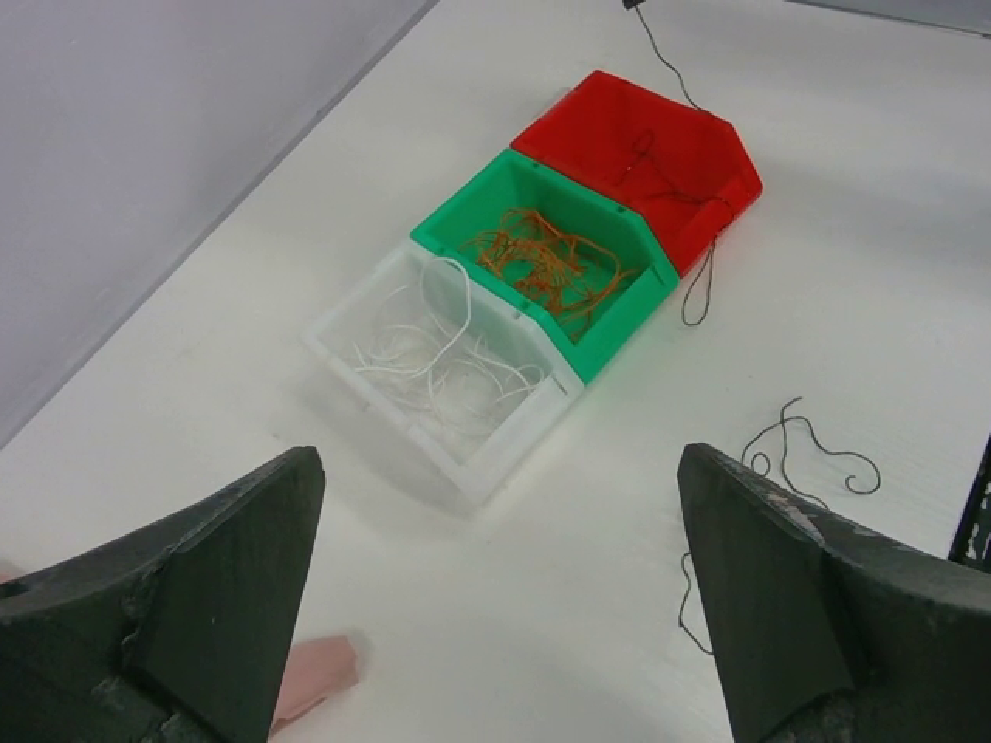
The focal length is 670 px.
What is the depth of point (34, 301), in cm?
59.1
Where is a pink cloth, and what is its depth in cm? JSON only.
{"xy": [321, 658], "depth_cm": 42.5}
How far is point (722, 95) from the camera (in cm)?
67.1
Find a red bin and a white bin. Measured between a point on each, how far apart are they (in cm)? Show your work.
Red bin: at (644, 147), depth ≈ 61.0 cm
White bin: at (471, 390), depth ≈ 54.1 cm
Difference in the image plane ≈ 26.9 cm
Depth difference = 61.0 - 54.1 = 6.9 cm
Straight-line distance = √(difference in the image plane² + depth difference²) = √(26.9² + 6.9²) = 27.8 cm
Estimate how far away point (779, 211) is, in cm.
58.8
